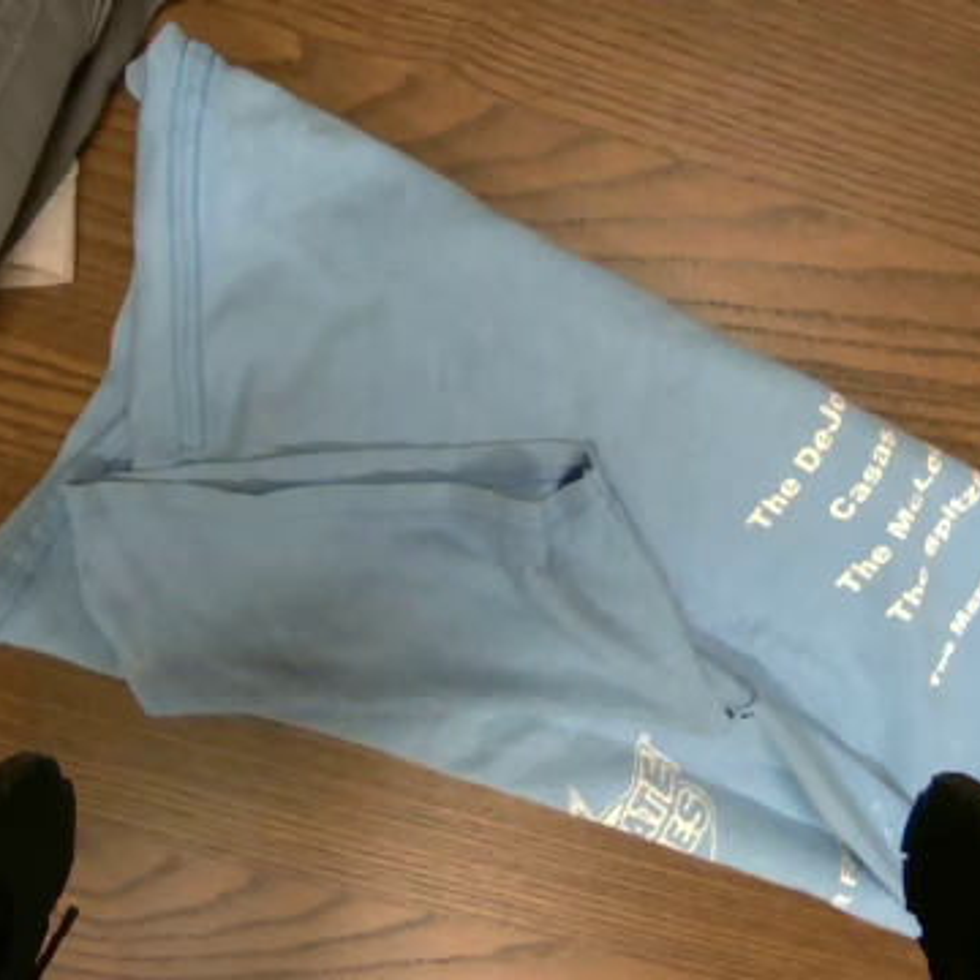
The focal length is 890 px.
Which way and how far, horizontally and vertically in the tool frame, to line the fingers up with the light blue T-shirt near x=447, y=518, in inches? 0.6 inches left, then 2.7 inches down
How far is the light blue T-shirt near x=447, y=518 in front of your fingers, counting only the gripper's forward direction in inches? 7.7 inches
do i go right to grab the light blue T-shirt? No
